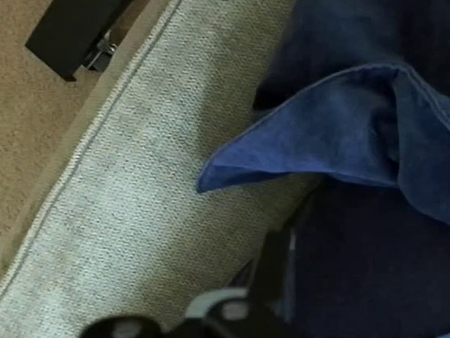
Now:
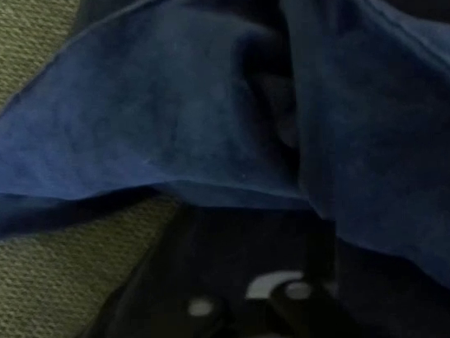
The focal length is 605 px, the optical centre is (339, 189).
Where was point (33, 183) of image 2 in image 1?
[256, 165]
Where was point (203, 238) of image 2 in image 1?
[342, 199]
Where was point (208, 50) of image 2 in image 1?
[355, 111]
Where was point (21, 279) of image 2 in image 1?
[231, 208]
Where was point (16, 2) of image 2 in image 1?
[231, 44]
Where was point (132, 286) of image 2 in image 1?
[302, 220]
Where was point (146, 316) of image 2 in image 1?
[312, 238]
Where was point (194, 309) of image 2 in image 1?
on the gripper
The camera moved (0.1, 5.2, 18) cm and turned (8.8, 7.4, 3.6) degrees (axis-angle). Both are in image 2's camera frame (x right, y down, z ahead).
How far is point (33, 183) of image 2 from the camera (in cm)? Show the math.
Match in image 1: (256, 165)
Lens distortion: small
Without the rotation = (256, 165) rotated by (-8.8, -7.4, -3.6) degrees = (175, 267)
Parallax in x = 175 - 33 = 142 px
Pixels from centre = 175 - 339 = -164 px
Depth = (focal length * move right - pixels from centre * move ahead) / parallax = (605 * 0.1 - (-164) * 18) / 142 = (60.5 - (-2952)) / 142 = 3012.5 / 142 = 21.2 cm
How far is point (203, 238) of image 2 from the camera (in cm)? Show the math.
Match in image 1: (342, 199)
Lens distortion: small
Without the rotation = (342, 199) rotated by (-8.8, -7.4, -3.6) degrees = (266, 296)
Parallax in x = 266 - 203 = 63 px
Pixels from centre = 266 - 339 = -73 px
Depth = (focal length * move right - pixels from centre * move ahead) / parallax = (605 * 0.1 - (-73) * 18) / 63 = (60.5 - (-1314)) / 63 = 1374.5 / 63 = 21.8 cm
